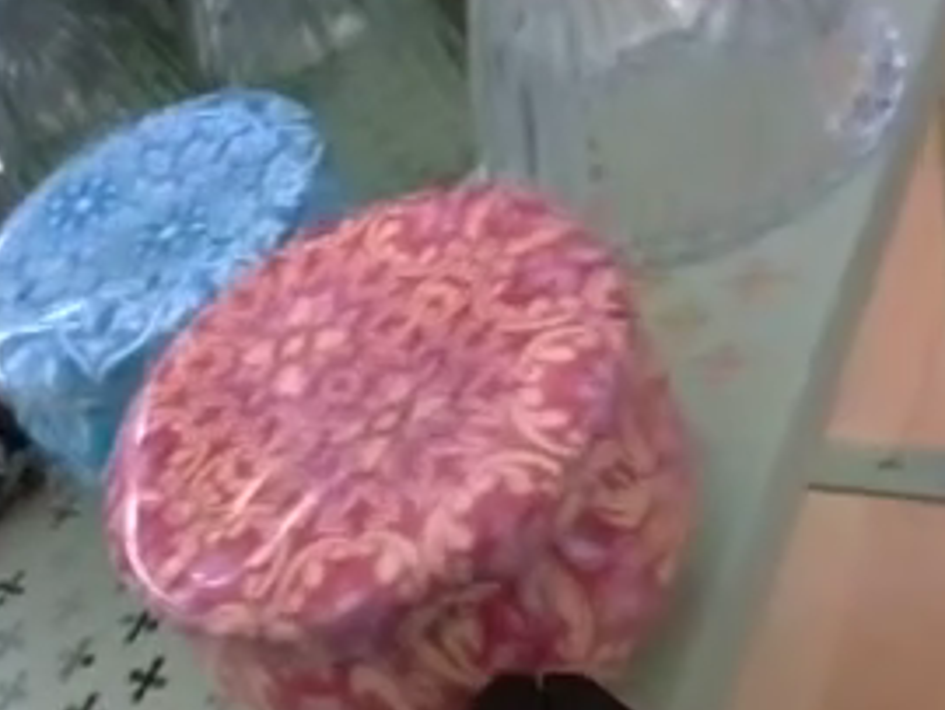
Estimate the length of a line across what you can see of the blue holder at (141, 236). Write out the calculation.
Real size ~ 6.3 cm
Edge pixels: (7, 404), (276, 92)
Apparent size = sqrt((276 - 7)**2 + (404 - 92)**2) = 412 px
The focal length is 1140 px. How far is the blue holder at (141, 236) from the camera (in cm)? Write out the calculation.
Distance = focal length * real size / apparent size = 1140 * 6.3 / 412 = 17.4 cm
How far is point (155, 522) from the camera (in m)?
0.119
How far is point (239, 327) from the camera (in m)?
0.133
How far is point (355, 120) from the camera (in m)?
0.209
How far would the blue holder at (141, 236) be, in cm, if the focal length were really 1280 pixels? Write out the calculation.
Distance = focal length * real size / apparent size = 1280 * 6.3 / 412 = 19.6 cm
